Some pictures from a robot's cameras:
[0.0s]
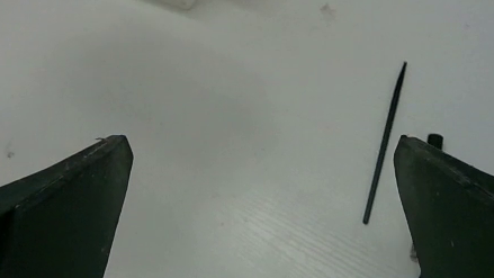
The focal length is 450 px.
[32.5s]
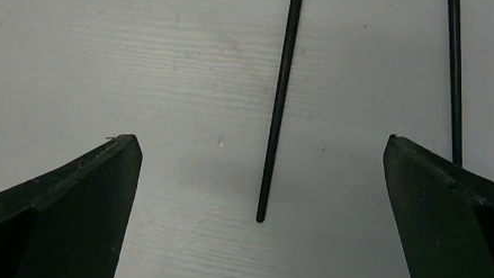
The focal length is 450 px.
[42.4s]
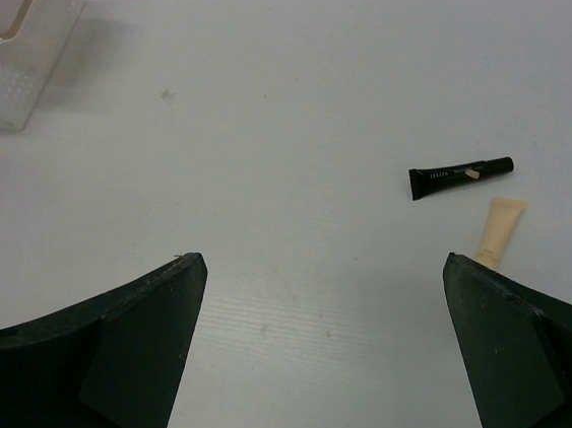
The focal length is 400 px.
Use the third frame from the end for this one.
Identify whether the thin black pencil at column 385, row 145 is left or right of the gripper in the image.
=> Right.
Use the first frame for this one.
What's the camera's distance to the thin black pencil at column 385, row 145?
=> 0.382 m.
